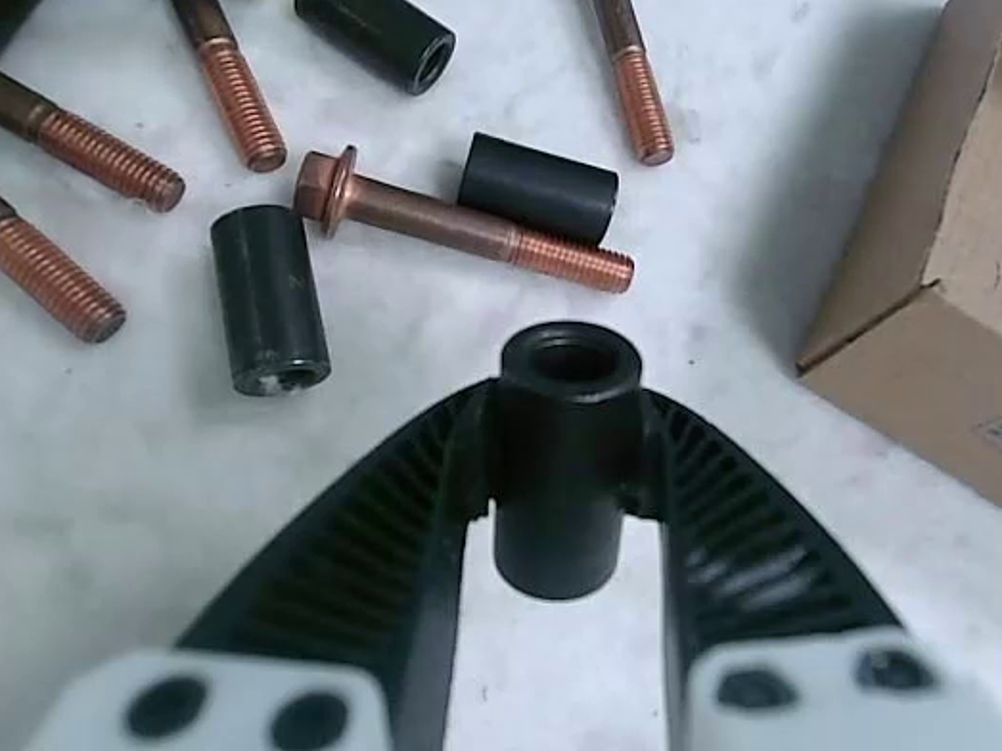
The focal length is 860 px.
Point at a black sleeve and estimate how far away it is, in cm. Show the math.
Location: (560, 493)
Edge pixels: (568, 322), (568, 600)
Size in pixels = 600 - 322 = 278 px
Actual size ≈ 4.2 cm
Depth = focal length * actual size / size in pixels = 860 * 4.2 / 278 = 13.0 cm
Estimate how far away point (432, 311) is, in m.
0.180
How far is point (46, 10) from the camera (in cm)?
19.0
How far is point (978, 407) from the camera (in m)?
0.170
